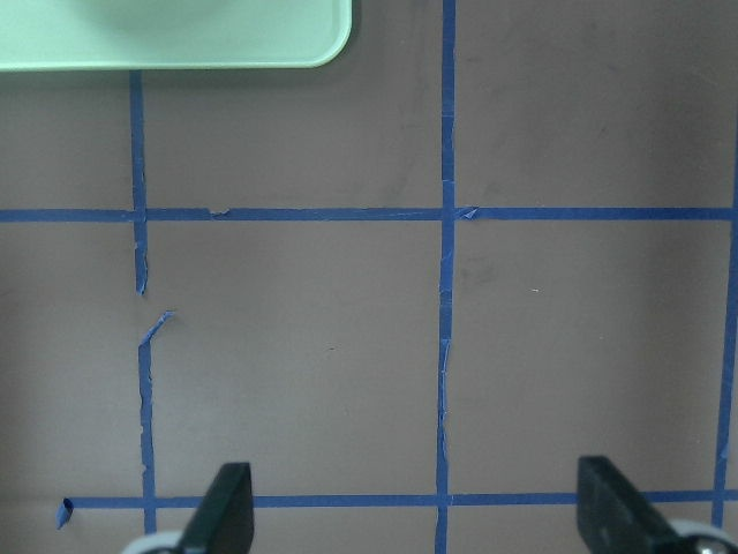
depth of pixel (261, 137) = 42 centimetres
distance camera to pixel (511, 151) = 43 centimetres
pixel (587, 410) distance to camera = 45 centimetres
